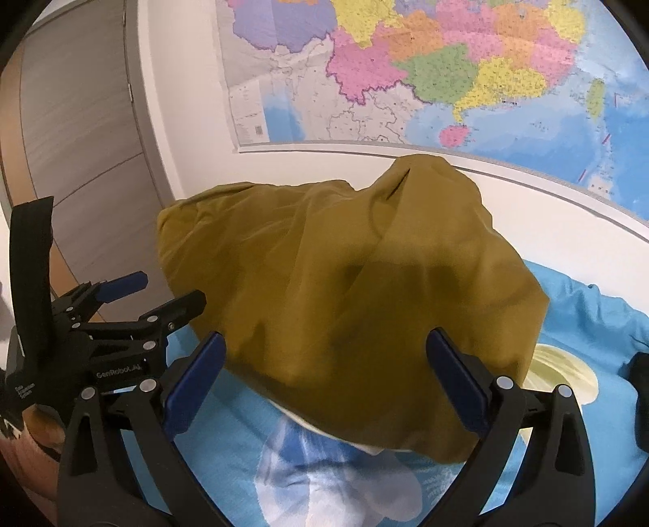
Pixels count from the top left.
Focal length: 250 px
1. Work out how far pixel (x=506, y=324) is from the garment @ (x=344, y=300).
0.101 meters
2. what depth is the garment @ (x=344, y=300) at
0.145 meters
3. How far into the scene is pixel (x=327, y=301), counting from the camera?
0.147 meters
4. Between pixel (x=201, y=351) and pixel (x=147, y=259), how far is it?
1.418 meters
